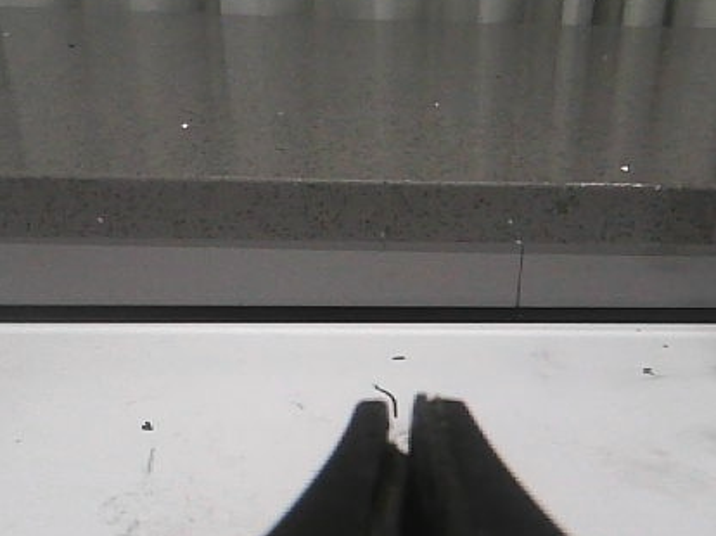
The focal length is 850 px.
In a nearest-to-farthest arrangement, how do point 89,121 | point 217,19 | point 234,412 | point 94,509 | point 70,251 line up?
point 94,509 < point 234,412 < point 70,251 < point 89,121 < point 217,19

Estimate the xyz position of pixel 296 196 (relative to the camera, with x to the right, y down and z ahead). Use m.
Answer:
(-0.036, -0.043, 0.506)

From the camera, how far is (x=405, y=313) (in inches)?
21.63

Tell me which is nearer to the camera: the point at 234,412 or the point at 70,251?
the point at 234,412

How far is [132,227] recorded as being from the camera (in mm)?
517

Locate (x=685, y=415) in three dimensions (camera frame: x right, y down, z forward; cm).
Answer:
(17.5, 7.9, 44.5)

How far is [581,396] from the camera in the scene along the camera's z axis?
46.3 cm

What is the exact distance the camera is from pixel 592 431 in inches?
17.04

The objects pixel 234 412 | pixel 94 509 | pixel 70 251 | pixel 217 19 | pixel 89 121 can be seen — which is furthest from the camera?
pixel 217 19

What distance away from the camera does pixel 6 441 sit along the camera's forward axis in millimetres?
427

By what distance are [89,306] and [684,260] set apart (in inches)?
14.80

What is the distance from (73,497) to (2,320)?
7.73 inches

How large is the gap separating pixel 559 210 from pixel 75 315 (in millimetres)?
308

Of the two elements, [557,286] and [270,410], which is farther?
[557,286]

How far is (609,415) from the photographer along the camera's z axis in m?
0.446

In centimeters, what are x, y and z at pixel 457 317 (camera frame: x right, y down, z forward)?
(6.5, 3.2, 55.1)

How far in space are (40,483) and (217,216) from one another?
0.182 meters

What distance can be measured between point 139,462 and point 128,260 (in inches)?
6.15

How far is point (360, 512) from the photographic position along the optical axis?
8.8 cm

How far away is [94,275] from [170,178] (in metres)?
0.083

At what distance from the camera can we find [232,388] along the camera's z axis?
472 mm

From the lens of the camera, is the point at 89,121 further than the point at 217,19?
No

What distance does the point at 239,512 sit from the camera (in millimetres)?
379
